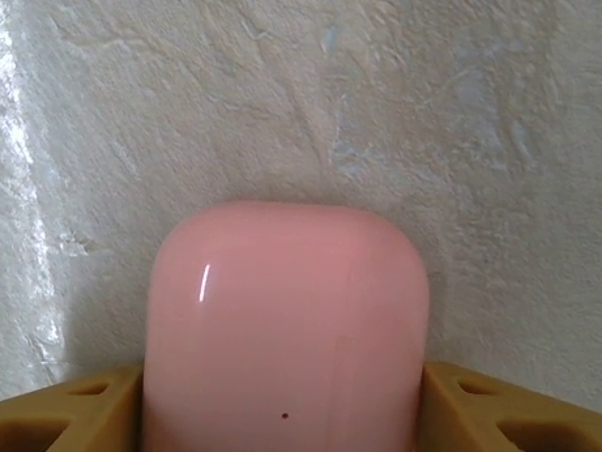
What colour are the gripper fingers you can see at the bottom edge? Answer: They are a yellowish-brown colour.
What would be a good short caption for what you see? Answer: Smooth pink object between gripper fingers
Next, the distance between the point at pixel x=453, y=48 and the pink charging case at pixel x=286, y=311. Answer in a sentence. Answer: A straight line from the point at pixel x=453, y=48 to the pink charging case at pixel x=286, y=311 would be 5.6 cm long.
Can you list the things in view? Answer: Rounded glossy object, gripper fingers, textured surface
